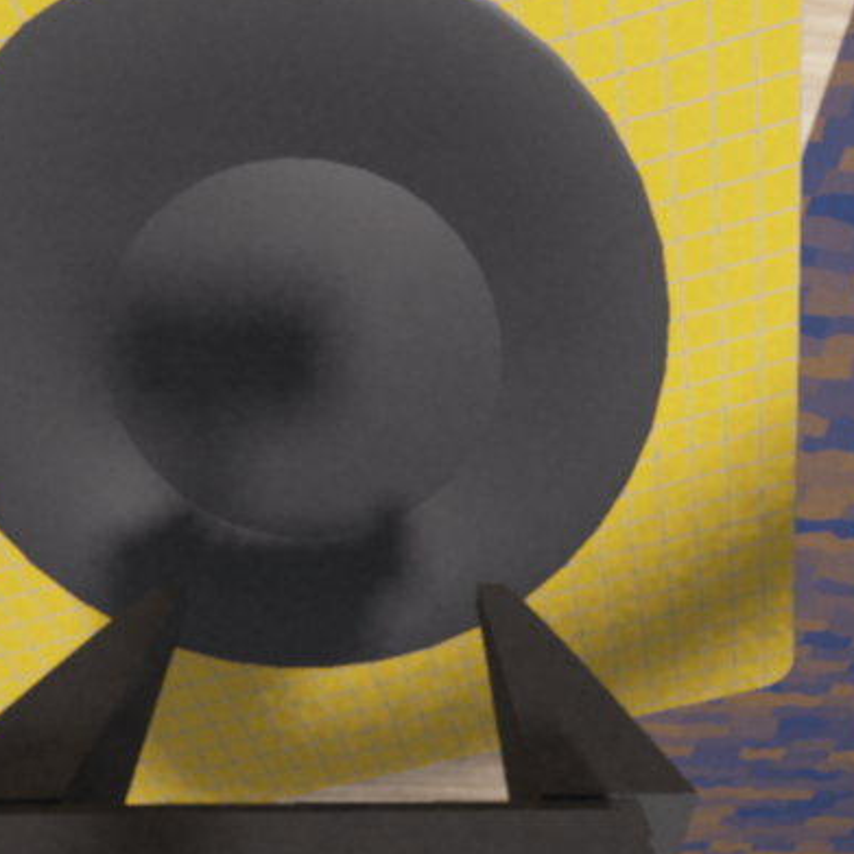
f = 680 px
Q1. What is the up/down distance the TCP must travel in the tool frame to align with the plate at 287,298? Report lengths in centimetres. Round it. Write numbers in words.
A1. Four centimetres up.

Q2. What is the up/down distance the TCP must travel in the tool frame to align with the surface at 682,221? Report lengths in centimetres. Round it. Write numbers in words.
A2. Six centimetres up.

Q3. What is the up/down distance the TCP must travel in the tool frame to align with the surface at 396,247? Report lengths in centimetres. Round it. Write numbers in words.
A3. Five centimetres up.

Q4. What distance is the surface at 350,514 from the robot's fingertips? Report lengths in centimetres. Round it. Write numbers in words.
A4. Twelve centimetres.

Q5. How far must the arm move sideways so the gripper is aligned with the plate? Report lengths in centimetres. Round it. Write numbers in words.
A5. Two centimetres left.

